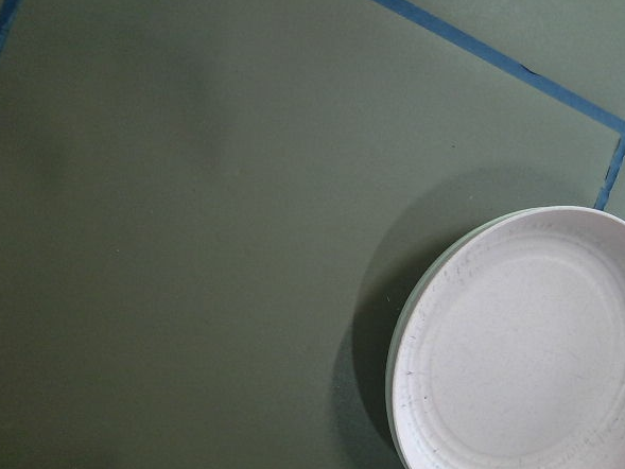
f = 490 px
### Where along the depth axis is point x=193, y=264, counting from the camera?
Roughly 30.0 cm.

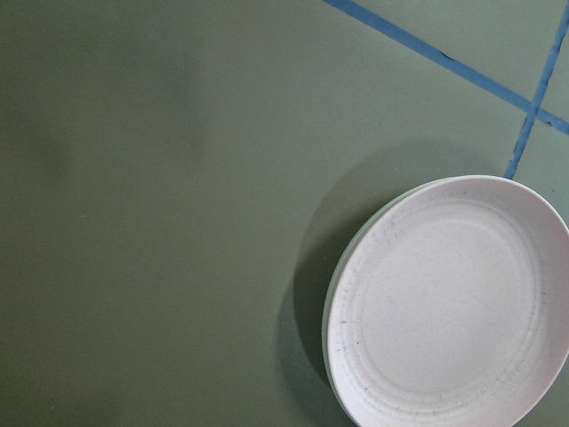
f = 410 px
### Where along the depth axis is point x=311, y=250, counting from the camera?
Roughly 31.8 cm.

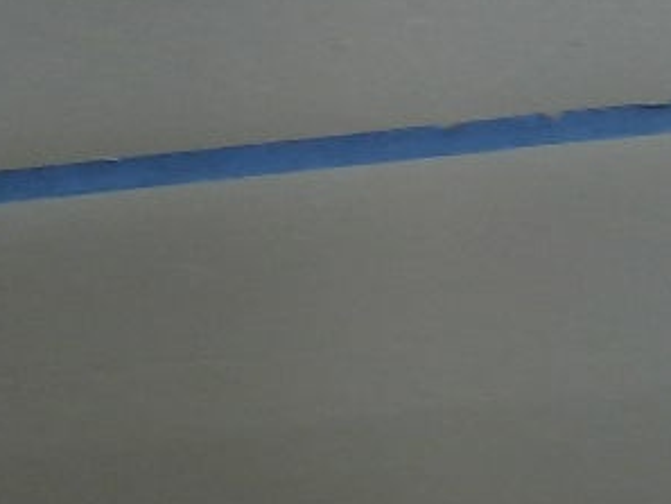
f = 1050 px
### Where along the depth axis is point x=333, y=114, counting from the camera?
Roughly 32.4 cm.

